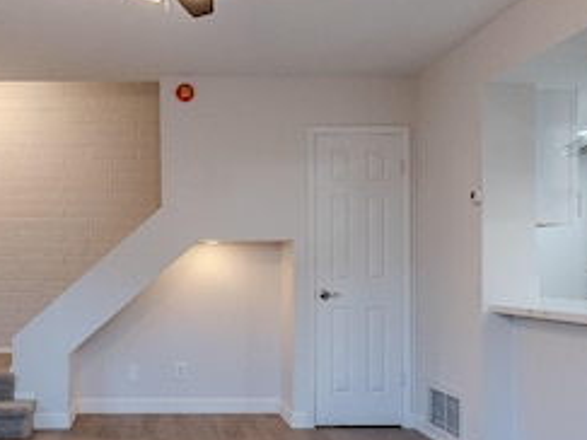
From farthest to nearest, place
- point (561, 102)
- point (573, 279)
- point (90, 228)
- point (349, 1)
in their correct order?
point (573, 279), point (90, 228), point (561, 102), point (349, 1)

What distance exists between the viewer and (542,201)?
4.43 meters

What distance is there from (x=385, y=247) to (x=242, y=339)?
1.30m

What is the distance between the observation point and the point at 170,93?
15.8ft

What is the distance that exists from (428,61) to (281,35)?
1.25m

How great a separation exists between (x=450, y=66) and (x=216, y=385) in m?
2.85

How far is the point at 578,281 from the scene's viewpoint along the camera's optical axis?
659cm

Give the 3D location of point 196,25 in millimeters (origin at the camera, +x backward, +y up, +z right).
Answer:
(-3757, 1084, -566)

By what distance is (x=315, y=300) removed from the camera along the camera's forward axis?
4970mm

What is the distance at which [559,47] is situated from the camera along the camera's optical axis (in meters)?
3.63

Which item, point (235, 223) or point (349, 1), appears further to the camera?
point (235, 223)

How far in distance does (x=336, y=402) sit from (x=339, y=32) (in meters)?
2.58

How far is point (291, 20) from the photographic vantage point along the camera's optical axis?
12.5ft

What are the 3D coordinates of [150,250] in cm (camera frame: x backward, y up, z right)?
(-469, -22, -104)

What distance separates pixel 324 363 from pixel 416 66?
2.19m

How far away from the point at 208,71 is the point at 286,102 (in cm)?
64

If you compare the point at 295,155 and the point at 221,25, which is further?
the point at 295,155

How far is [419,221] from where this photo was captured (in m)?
5.11

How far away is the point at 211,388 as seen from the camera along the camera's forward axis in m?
5.22

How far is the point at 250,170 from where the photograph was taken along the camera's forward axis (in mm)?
4921

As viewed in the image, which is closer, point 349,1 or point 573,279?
point 349,1

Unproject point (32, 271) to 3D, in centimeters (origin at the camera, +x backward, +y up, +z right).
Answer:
(-529, -44, -220)

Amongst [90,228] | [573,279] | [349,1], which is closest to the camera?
[349,1]
